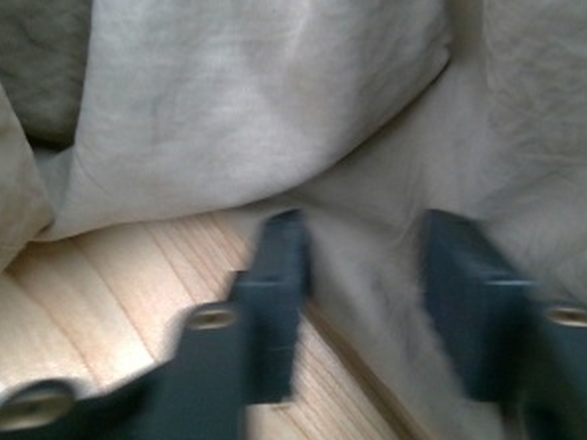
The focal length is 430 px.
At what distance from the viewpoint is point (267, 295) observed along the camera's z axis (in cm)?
7.4

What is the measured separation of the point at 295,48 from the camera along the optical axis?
8.7cm

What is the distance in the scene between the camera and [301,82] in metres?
0.090

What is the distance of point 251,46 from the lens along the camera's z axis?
87mm

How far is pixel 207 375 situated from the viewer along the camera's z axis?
5.7 centimetres

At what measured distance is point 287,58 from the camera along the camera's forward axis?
0.088 metres

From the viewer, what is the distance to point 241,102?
9.3cm

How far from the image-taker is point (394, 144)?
0.108m
